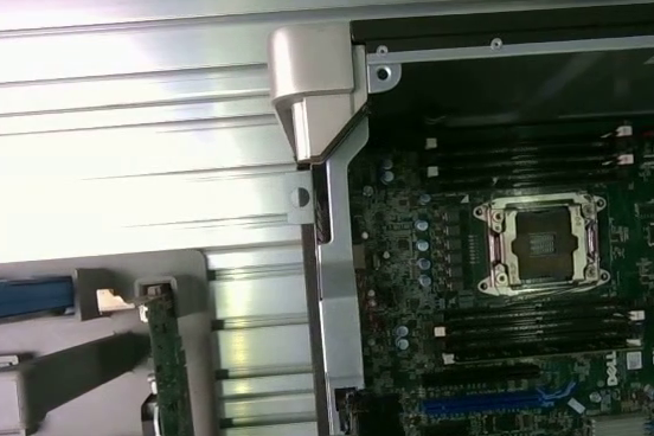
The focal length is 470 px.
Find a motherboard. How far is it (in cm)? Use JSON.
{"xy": [539, 264], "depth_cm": 35.2}
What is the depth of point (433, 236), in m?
0.351
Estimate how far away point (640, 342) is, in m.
0.339
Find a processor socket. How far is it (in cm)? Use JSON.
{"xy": [542, 235], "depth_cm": 35.1}
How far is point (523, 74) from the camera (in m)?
0.237
